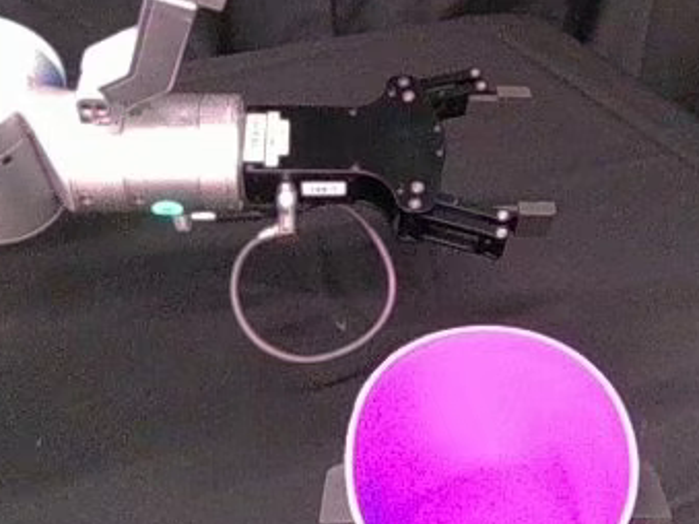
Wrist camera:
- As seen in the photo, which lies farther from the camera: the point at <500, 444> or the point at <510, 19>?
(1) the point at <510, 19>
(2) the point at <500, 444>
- 1
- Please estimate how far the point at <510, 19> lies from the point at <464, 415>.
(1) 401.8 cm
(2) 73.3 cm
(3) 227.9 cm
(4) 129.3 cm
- 2
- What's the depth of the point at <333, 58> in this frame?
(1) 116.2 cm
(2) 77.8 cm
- 2
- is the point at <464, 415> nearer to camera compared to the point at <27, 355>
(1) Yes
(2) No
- 1
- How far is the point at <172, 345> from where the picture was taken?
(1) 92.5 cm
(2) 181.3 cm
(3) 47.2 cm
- 3
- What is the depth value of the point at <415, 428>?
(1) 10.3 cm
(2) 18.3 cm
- 2
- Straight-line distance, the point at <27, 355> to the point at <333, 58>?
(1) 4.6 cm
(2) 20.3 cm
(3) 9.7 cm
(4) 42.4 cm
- 4
